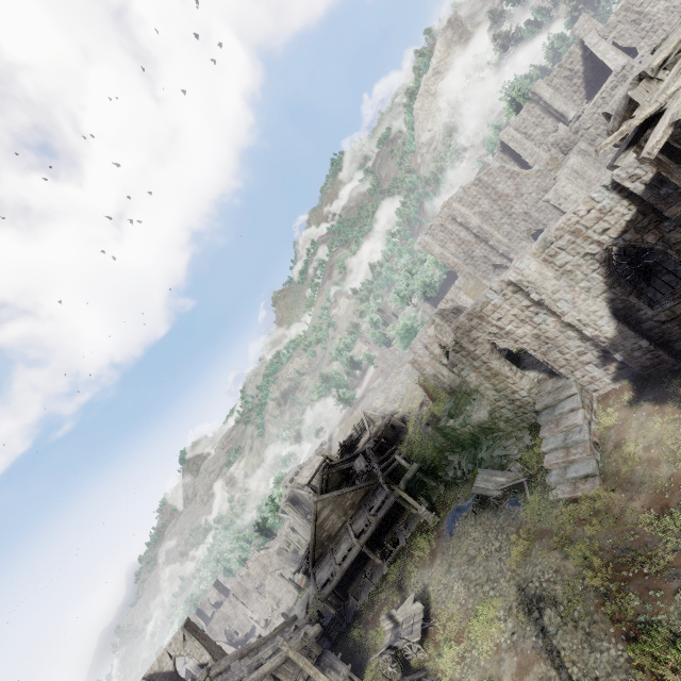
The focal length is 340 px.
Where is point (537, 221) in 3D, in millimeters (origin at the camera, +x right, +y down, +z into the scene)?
(18242, -10965, 31469)

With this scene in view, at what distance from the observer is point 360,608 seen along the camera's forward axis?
77.1 feet

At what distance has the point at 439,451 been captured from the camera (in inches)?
1158

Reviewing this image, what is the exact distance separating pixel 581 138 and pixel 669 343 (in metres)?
21.0

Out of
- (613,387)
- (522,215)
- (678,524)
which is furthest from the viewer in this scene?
(522,215)

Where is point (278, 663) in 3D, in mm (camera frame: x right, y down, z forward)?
(-3511, 18213, 19203)

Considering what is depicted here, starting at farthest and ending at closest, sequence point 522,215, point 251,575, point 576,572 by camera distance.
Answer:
point 251,575 → point 522,215 → point 576,572

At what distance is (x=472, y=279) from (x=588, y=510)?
1098 inches

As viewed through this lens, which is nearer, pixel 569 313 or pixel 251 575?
pixel 569 313

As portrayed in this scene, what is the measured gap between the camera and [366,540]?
24625 mm

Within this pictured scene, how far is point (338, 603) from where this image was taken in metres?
25.4

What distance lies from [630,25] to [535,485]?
33749mm

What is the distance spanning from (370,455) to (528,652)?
985 inches

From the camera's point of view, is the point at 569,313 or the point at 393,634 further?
the point at 393,634

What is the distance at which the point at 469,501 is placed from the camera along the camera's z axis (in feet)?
68.7

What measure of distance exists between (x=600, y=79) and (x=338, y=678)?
48.7m

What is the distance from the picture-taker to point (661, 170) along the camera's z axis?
7.90 meters

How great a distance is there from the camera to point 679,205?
10.8 meters

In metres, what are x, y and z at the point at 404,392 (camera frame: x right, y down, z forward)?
(12.51, 10.03, 66.19)

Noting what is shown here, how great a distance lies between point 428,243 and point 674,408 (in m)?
28.9

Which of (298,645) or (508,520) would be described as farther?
(298,645)

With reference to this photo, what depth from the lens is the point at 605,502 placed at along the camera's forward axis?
13250 millimetres

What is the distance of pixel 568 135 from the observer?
2647cm
